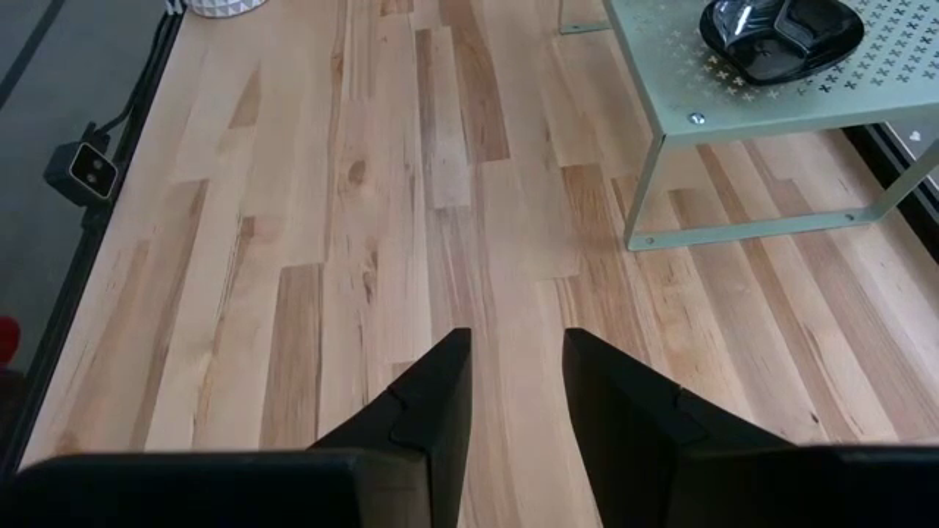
Aiming the tool tip at the wavy black dish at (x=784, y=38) without moving forward requires 0.175 m right and 0.083 m up.
From where the picture was taken, the wavy black dish is about 0.288 m away.
